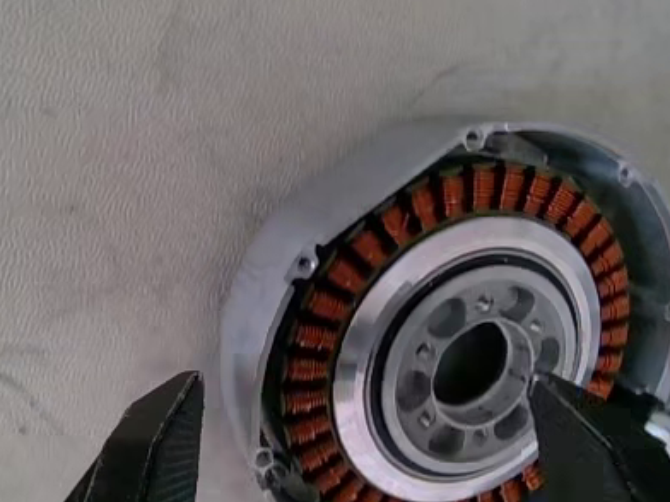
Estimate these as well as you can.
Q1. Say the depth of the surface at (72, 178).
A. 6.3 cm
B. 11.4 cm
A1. B

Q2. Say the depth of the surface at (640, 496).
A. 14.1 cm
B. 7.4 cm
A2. B

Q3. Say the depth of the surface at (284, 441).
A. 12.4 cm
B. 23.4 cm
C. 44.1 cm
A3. A

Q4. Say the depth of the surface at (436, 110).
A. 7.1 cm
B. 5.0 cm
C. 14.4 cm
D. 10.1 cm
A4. C

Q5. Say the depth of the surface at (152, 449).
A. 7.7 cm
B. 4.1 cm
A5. A

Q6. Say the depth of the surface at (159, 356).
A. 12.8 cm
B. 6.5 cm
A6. A

